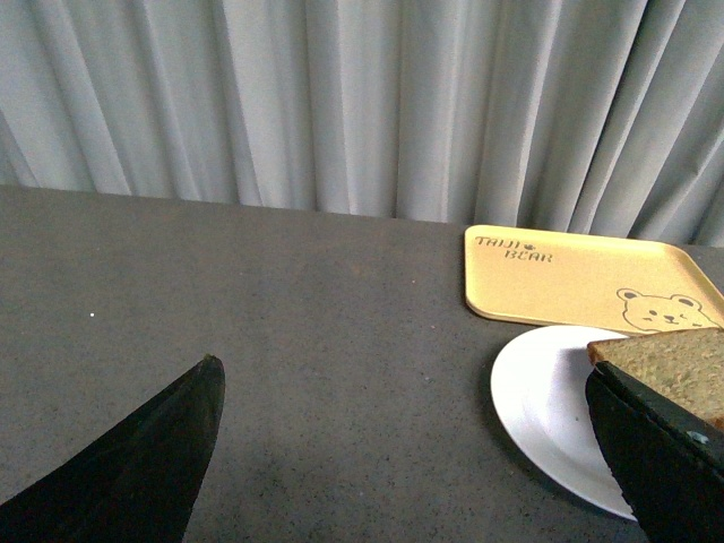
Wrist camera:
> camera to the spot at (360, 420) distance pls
Around 39 cm.
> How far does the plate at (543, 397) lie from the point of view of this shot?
Around 40 cm.
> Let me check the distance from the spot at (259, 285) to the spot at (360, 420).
Around 25 cm.
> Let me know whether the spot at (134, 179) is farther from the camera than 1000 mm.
No.
